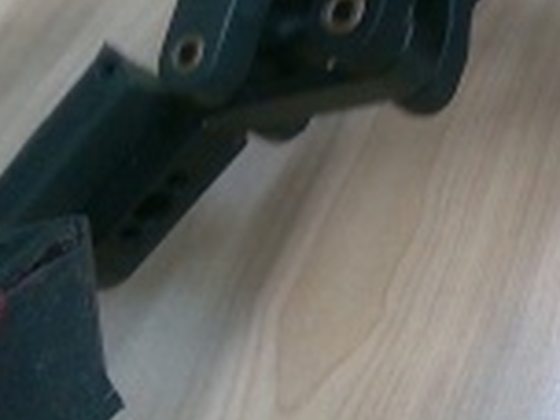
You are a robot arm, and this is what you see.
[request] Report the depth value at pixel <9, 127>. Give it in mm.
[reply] 229 millimeters.
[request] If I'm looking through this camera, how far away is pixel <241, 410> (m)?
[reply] 0.181 meters.
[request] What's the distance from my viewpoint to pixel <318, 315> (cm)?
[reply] 19.2 centimeters.
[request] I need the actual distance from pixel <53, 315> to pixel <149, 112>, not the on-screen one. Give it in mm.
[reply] 34 millimeters.
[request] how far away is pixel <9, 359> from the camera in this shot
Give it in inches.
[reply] 3.1 inches.
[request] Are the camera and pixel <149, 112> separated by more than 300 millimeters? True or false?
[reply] False.
